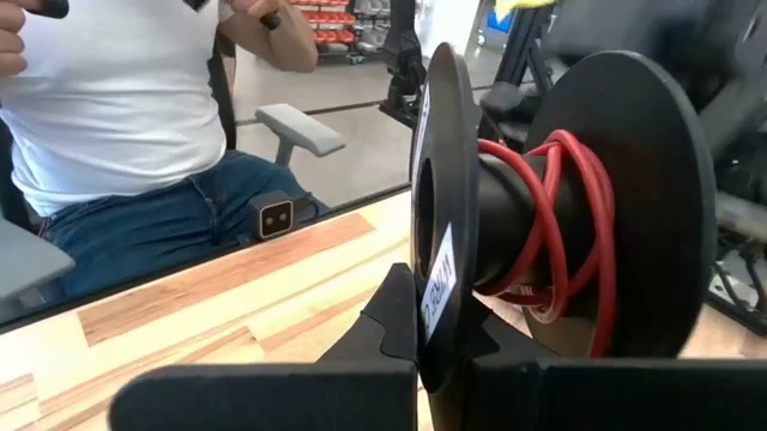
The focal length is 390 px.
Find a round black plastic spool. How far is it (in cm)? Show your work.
Position in the image: (451, 172)
Opposite edges: (440, 385), (449, 46)
Span in pixels = √((449 - 440)² + (385 - 46)²) = 339 px
Actual span ≈ 7.2 cm
Depth = focal length · actual span / span in pixels = 390 · 7.2 / 339 = 8.3 cm
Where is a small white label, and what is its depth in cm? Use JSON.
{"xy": [440, 285], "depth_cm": 7.9}
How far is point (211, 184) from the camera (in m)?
0.750
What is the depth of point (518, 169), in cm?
9.8
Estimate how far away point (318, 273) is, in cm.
45.0
